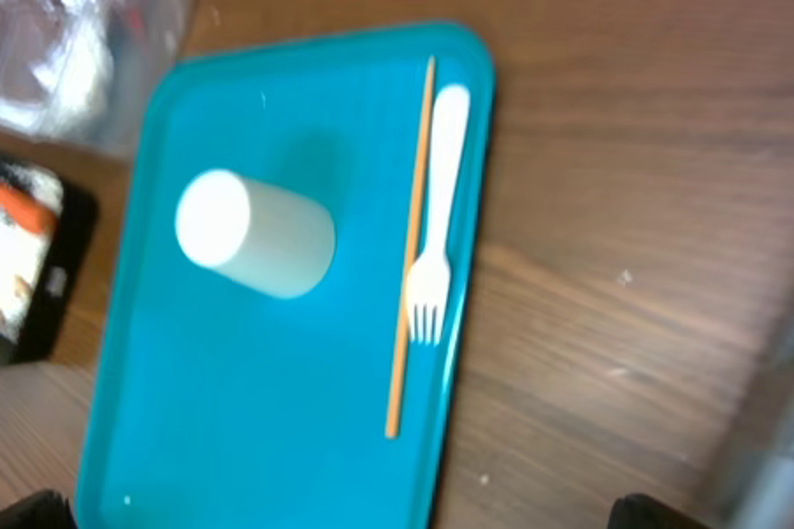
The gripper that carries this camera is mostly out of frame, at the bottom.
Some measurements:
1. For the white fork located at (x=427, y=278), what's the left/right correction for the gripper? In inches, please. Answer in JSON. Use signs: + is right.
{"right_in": 2.1}
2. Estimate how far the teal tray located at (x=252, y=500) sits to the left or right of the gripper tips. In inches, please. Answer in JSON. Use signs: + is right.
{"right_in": -2.5}
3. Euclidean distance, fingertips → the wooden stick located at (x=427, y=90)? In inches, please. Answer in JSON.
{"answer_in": 13.0}
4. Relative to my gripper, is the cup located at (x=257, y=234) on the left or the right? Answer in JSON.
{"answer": "left"}
